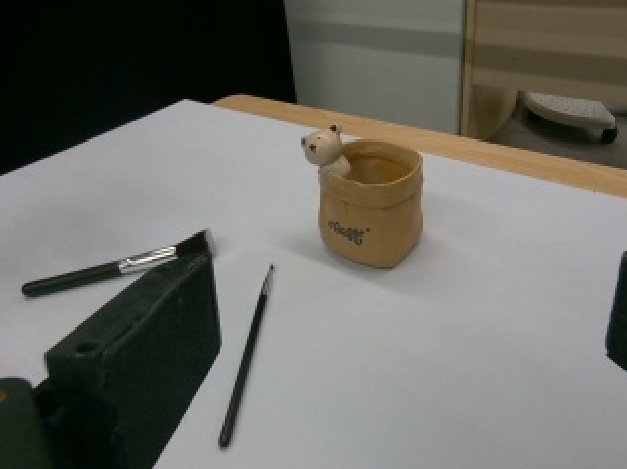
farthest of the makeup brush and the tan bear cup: makeup brush
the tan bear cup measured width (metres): 0.074
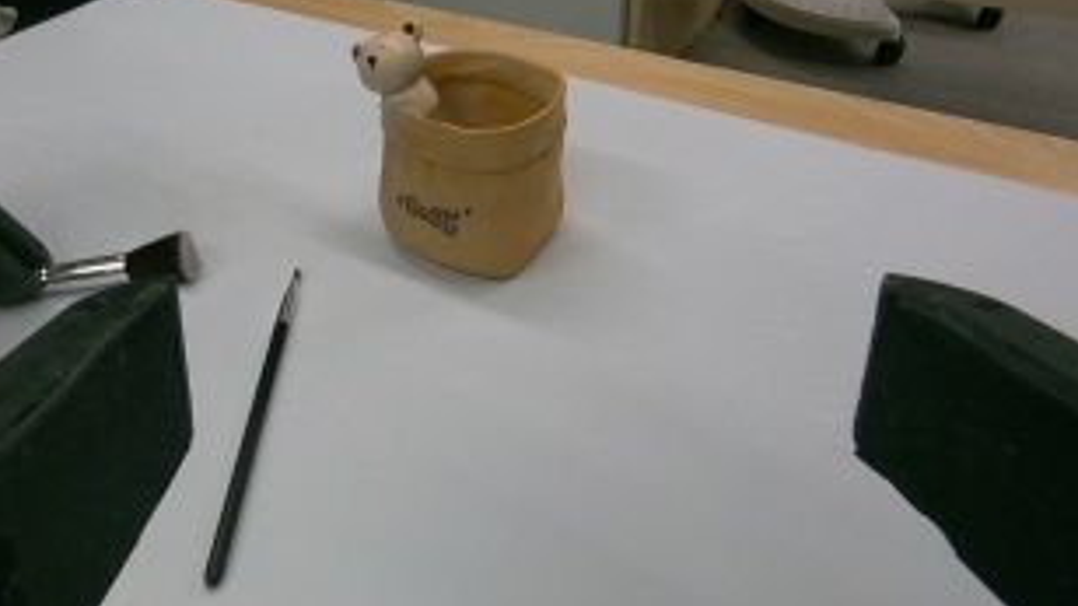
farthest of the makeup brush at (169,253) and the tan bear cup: makeup brush
